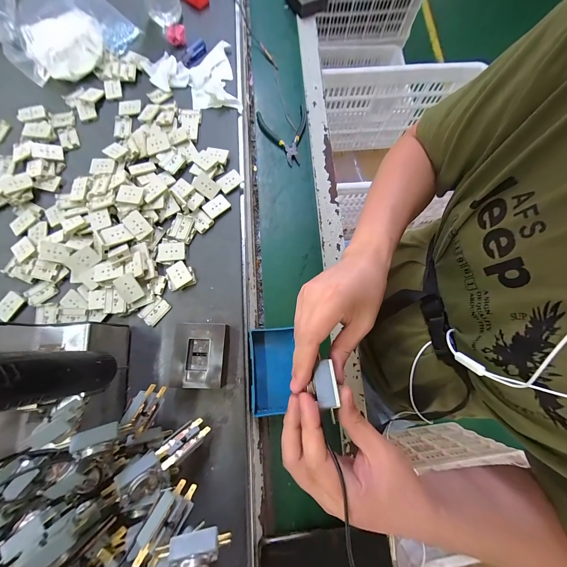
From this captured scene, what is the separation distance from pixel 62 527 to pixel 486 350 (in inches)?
15.91

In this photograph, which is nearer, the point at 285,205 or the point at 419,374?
the point at 419,374

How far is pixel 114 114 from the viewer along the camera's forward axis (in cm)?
43.4

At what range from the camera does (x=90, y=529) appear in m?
0.230

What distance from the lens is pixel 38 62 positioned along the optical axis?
387mm

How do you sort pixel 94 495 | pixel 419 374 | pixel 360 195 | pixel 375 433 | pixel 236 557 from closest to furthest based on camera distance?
1. pixel 375 433
2. pixel 94 495
3. pixel 236 557
4. pixel 419 374
5. pixel 360 195

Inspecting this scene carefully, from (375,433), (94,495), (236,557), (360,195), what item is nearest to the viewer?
(375,433)

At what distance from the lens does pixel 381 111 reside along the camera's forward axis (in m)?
0.799

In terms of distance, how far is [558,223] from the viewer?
0.185 m

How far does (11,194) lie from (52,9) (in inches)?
14.71

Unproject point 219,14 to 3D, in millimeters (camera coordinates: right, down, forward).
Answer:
(-125, -524, 490)

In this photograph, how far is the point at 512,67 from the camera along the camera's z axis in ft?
0.705

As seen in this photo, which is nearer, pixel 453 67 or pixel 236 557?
pixel 236 557

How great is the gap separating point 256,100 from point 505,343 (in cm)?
53.3

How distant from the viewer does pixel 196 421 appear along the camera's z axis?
0.315 metres

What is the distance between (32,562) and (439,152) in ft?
1.735

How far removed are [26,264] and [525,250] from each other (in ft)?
1.926

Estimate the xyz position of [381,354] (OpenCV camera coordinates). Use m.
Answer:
(0.163, 0.117, 0.416)

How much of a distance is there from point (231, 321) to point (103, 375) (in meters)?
0.165

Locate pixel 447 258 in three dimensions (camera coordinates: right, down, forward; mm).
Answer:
(190, -29, 291)

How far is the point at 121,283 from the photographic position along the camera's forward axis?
0.344m

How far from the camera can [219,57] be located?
1.467 ft

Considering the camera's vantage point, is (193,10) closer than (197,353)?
No
